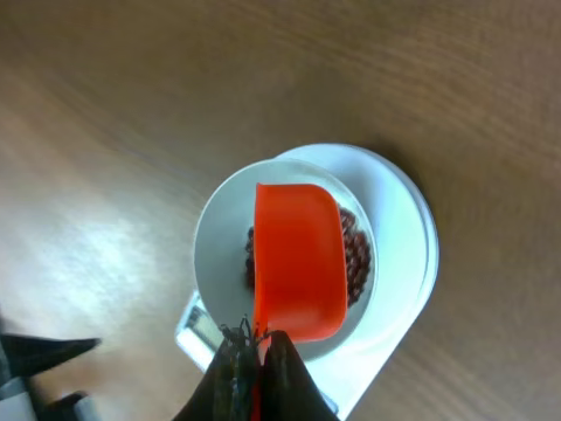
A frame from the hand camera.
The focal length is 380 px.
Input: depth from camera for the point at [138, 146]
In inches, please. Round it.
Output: Relative to the camera, the point at [138, 146] sits at a depth of 15 inches.
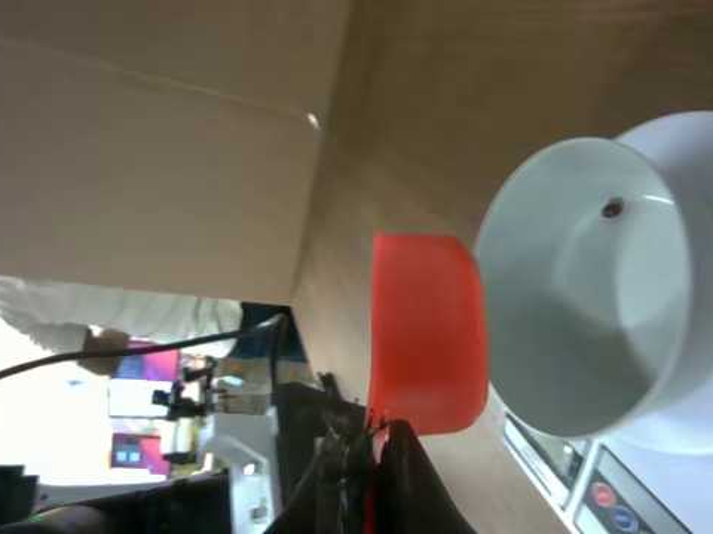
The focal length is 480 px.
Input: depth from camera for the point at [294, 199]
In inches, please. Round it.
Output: Relative to the camera, the point at [294, 199] sits at a depth of 40 inches.
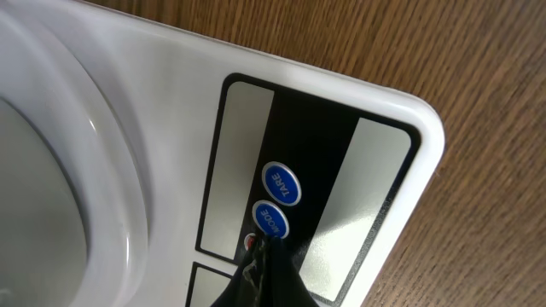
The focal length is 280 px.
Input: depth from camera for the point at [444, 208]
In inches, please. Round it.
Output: Relative to the camera, the point at [444, 208] sits at a depth of 3 inches.
